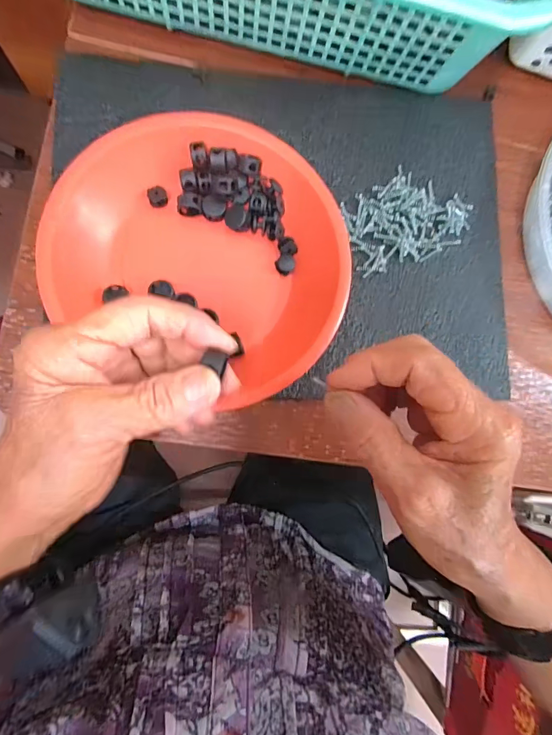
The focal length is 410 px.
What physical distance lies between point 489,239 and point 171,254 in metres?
0.251

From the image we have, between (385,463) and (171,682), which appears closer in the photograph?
(385,463)

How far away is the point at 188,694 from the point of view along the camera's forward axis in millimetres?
229

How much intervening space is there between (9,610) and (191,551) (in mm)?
160

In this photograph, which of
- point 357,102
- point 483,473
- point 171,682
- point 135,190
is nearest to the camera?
point 483,473

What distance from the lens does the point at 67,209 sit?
0.263 meters

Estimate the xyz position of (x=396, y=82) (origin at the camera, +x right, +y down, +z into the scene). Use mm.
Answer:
(95, -226, 327)

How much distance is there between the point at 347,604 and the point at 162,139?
1.286 ft

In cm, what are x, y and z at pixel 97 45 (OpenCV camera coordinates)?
(-13.5, -24.4, 31.1)

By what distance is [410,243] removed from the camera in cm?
31.5

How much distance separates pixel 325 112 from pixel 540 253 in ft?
0.656

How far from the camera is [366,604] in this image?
39.8cm

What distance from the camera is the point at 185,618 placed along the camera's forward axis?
285 mm

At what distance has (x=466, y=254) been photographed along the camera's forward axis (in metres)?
0.326

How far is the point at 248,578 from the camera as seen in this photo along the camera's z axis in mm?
322

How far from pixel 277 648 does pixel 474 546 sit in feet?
0.577

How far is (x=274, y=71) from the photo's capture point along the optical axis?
12.74 inches

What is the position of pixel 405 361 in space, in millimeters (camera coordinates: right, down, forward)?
(56, -2, 178)

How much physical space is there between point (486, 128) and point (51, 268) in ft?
1.176

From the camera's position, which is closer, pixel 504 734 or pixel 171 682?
pixel 171 682

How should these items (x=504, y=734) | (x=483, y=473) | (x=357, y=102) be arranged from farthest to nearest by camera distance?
(x=504, y=734), (x=357, y=102), (x=483, y=473)

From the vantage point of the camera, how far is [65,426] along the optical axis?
15.9cm

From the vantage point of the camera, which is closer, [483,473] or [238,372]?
[483,473]
